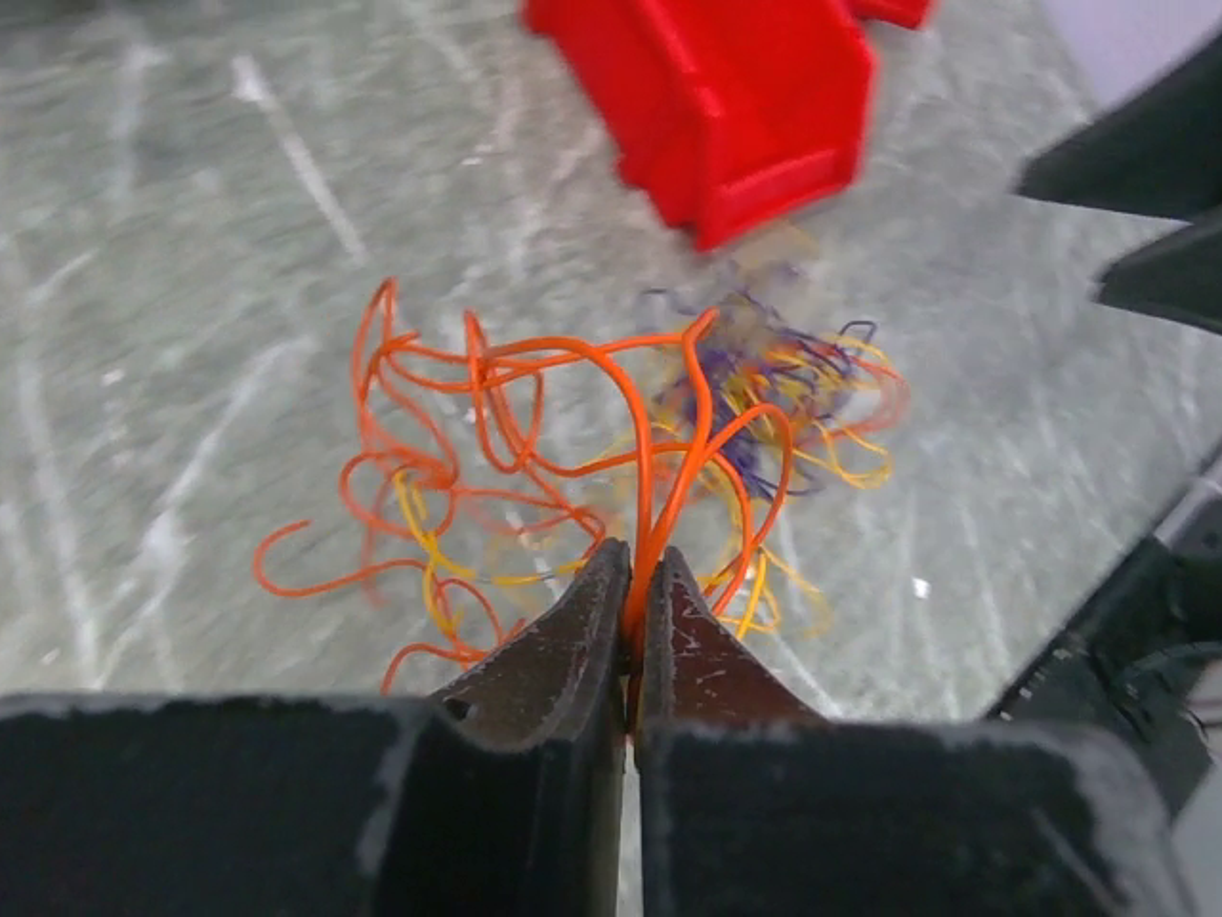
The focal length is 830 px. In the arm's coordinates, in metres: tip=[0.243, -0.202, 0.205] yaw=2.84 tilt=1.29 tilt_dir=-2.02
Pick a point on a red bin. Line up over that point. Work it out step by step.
Red bin: at (745, 100)
Spot straight below the gripper: (426, 670)
Gap right in the image ≈ 0.133 m
Gap up in the image ≈ 0.319 m
Image right, in the arm's axes = (cos(yaw), sin(yaw)) = (cos(2.84), sin(2.84)) = (-0.955, 0.297)
Image up, in the arm's axes = (-sin(yaw), cos(yaw)) = (-0.297, -0.955)
Move = gap right × image right + gap up × image up = 0.133 × (-0.955, 0.297) + 0.319 × (-0.297, -0.955) = (-0.222, -0.265) m
Target = tip + move = (0.243, -0.202) + (-0.222, -0.265) = (0.021, -0.467) m
Length of the move = √((-0.222)² + (-0.265)²) = 0.346 m
Already lined up (within 0.02 m)? 0.346 ≥ 0.02, so no
